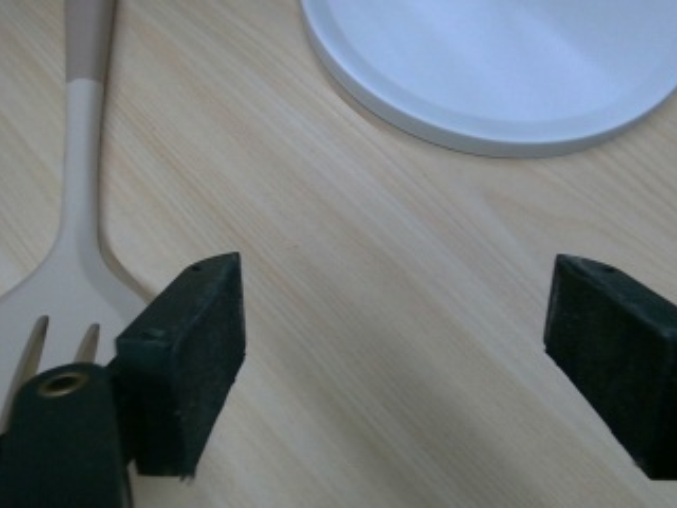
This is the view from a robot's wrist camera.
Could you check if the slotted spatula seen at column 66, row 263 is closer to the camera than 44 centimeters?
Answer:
yes
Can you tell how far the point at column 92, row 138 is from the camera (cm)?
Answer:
21 centimeters
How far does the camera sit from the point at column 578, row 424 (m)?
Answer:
0.17 meters
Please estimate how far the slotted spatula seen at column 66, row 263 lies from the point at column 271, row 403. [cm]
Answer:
10 centimeters
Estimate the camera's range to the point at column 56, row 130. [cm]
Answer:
22 centimeters
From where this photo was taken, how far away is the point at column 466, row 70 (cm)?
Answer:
21 centimeters
